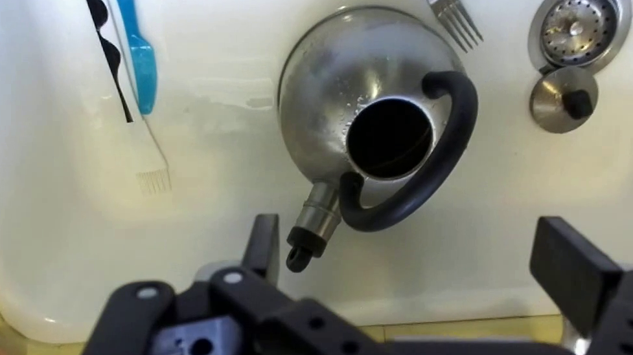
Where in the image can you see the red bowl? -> No red bowl in view
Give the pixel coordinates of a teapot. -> 360,69
